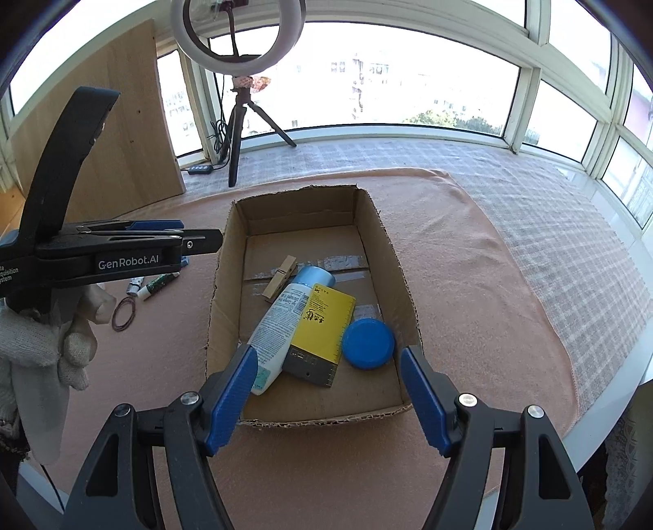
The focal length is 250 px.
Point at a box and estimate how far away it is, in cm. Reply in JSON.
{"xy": [329, 227], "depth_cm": 33.9}
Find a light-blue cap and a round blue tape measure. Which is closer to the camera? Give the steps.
Light-blue cap: pixel (309, 274), depth: about 26.0 cm
Round blue tape measure: pixel (368, 341), depth: about 22.7 cm
Depths: 22.7 < 26.0
Answer: round blue tape measure
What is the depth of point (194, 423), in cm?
6.3
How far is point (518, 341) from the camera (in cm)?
23.6
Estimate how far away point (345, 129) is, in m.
0.540
